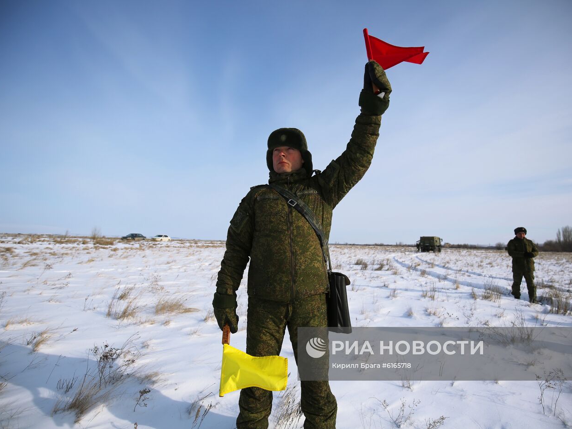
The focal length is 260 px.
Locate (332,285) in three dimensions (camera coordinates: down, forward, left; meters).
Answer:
(0.52, 1.90, -0.34)

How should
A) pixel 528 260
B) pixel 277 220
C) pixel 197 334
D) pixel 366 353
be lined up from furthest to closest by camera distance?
pixel 528 260, pixel 197 334, pixel 366 353, pixel 277 220

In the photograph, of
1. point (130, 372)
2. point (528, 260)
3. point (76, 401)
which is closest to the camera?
point (76, 401)

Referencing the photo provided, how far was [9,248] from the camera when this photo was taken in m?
14.0

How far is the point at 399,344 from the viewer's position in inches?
133

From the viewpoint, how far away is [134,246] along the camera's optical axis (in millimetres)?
22807

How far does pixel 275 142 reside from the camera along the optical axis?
79.4 inches

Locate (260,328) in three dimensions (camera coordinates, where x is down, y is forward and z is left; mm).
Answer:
(768, 1765, 167)

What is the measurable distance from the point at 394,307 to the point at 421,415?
3.22 m

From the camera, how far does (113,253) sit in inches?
582

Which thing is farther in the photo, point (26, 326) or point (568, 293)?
point (568, 293)

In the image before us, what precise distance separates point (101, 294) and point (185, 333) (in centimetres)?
304

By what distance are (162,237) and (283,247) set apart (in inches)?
1821

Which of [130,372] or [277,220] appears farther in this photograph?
[130,372]

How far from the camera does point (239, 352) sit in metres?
1.59

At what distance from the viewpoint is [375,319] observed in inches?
173

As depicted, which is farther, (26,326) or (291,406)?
(26,326)

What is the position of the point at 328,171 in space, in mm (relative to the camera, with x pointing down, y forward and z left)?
(-312, 1898, -315)

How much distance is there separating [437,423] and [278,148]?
8.06 ft

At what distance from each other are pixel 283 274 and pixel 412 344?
8.91ft

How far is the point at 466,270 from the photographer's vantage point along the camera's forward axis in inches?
503

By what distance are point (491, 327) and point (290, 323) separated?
13.0 ft

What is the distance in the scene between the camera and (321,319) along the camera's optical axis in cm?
179
